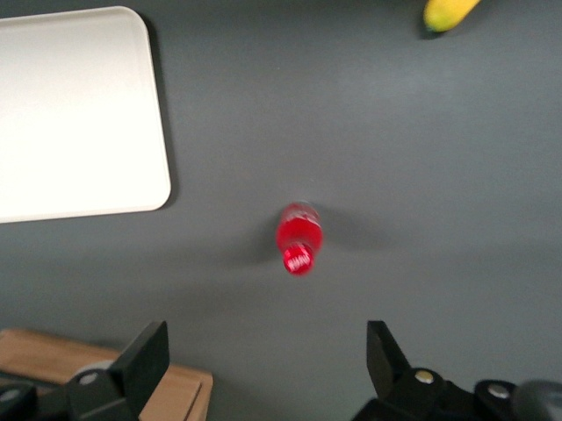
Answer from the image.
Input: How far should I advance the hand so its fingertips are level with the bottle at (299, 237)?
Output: 169 mm
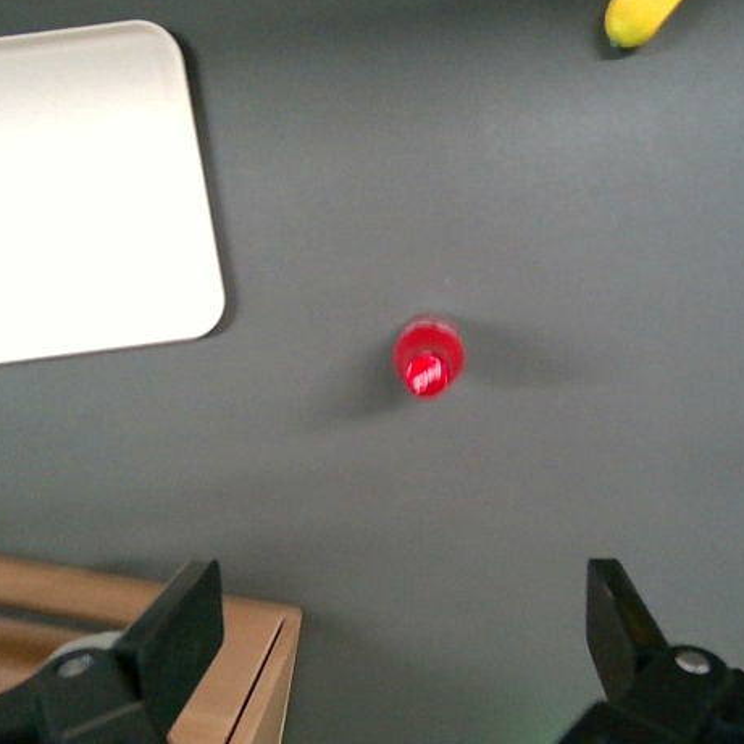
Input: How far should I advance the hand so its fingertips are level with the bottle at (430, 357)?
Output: 229 mm
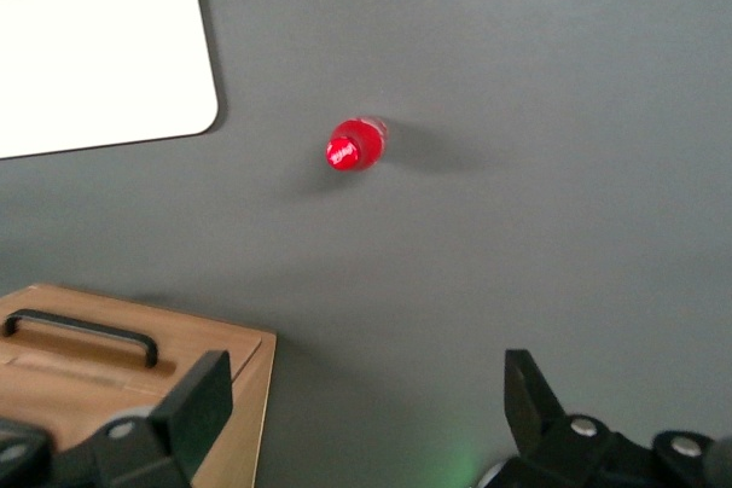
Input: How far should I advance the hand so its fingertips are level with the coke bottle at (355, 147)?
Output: 228 mm
